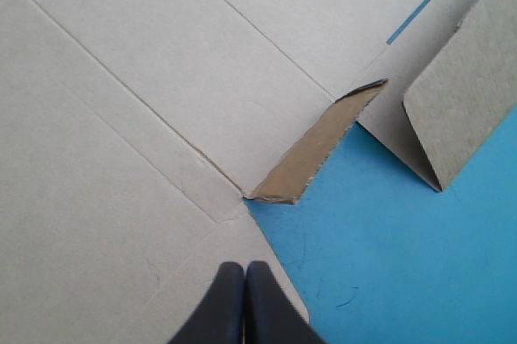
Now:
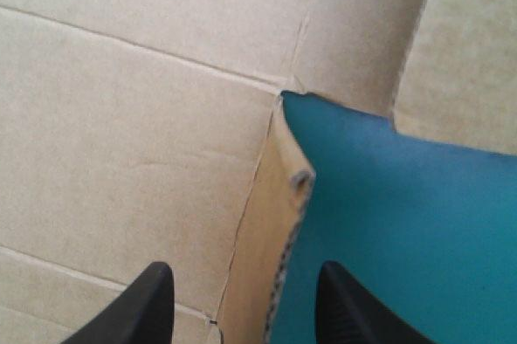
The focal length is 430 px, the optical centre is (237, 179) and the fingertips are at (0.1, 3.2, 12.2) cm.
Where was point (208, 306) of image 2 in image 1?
[247, 188]
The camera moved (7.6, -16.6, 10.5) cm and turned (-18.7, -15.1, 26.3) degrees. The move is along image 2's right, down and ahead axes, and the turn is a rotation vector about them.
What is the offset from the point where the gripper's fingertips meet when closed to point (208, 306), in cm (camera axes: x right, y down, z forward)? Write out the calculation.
Same point in image 1: (247, 188)
Lens distortion: small
Without the rotation = (247, 188) rotated by (18.7, 15.1, -26.3) degrees = (333, 11)
Shift in y = 11 - 306 = -295 px
Pixels from centre = 11 - 179 = -168 px
Depth = (focal length * move down - pixels from centre * move ahead) / shift = (430 * (-16.6) - (-168) * 10.5) / (-295) = (-7138 - (-1764)) / (-295) = -5374 / (-295) = 18.2 cm
Right of the camera = (x - centre x) * depth / focal length = (208 - 237) * 18.2 / 430 = -1.2 cm
Down from the camera = (y - centre y) * depth / focal length = (306 - 179) * 18.2 / 430 = 5.4 cm
From the fingertips = (right, down, depth) - fingertips = (-1.2, 5.4, 18.2) - (0.1, 3.2, 12.2) = (-1.3, 2.2, 6.0) cm
Between the fingers? no
